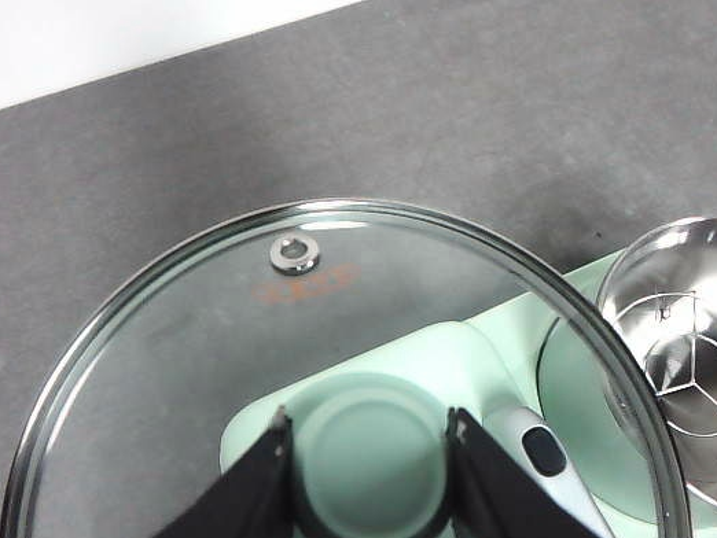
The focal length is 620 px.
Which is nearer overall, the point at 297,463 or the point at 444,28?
the point at 297,463

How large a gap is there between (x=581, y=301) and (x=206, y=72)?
43.8 centimetres

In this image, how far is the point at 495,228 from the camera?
48.1 cm

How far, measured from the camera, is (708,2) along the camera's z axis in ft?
1.946

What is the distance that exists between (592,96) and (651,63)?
7.1 cm

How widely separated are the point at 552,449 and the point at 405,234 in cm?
17.0

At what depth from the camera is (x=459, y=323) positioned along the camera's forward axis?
367mm

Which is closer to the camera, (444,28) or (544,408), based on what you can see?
(544,408)

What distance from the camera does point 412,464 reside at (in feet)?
0.343

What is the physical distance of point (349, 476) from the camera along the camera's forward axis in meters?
0.103

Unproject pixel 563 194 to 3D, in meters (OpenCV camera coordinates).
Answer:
(0.164, -0.060, 0.497)

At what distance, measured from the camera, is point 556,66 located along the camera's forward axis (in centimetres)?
54.9

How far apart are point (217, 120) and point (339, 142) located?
0.100m

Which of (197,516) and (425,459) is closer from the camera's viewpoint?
(197,516)

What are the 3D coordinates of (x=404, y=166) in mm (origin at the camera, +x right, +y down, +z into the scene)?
(37, -82, 499)

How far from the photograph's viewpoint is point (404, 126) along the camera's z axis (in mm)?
515

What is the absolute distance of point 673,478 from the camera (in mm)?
150

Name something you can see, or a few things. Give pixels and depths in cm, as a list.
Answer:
- small steamer (712, 367): 37.3 cm
